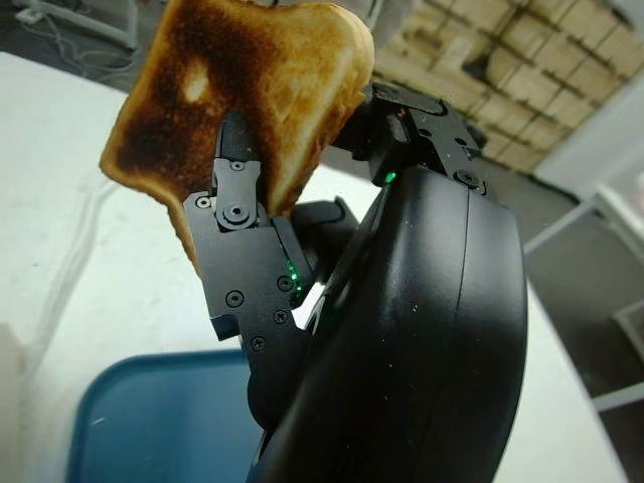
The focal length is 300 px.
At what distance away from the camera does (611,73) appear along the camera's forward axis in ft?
8.278

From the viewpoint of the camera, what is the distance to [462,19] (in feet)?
7.203

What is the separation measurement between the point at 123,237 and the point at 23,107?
201 mm

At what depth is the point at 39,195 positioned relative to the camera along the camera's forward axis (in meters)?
0.254

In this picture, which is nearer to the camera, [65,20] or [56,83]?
[56,83]

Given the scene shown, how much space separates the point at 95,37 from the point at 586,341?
10.920ft

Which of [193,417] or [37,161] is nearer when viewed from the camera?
[193,417]

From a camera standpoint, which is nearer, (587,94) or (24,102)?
(24,102)

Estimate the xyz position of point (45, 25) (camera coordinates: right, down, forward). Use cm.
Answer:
(-147.8, -117.4, 162.0)

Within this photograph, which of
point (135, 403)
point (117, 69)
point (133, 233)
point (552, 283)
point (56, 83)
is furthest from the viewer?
point (552, 283)

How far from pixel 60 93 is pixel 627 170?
13.441ft

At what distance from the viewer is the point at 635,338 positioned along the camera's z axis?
1.862 meters

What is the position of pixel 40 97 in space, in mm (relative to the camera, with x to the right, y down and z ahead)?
(-297, -153, 325)

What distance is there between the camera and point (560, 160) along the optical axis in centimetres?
292.7

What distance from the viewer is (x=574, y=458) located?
290 millimetres

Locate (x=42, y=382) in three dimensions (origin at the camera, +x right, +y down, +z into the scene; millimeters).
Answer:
(-161, 88, 177)

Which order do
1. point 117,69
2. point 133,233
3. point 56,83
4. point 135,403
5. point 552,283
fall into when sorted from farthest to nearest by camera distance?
point 552,283 > point 117,69 > point 56,83 > point 133,233 > point 135,403

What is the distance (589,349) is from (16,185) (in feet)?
7.870

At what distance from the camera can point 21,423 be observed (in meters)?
0.162

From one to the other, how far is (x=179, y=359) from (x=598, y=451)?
0.434 meters

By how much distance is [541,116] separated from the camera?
2.679m

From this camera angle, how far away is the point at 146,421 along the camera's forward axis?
0.590 ft

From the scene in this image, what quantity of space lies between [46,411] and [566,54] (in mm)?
3547
